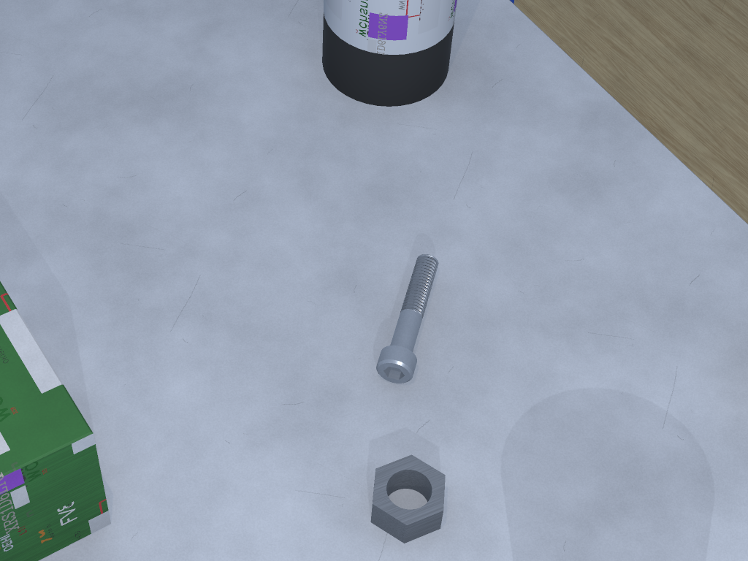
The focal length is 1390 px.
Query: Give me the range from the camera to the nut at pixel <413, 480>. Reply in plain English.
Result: The camera sees the nut at pixel <413, 480> at a depth of 25.4 in.
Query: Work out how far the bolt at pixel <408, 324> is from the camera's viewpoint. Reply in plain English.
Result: Along the camera's viewing axis, the bolt at pixel <408, 324> is 27.3 in out.
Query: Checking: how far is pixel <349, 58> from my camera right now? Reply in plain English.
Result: The scene depth at pixel <349, 58> is 31.2 in.
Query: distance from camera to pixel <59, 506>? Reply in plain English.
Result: Relative to the camera, pixel <59, 506> sits at a depth of 23.5 in.
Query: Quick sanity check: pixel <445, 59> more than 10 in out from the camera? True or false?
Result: true
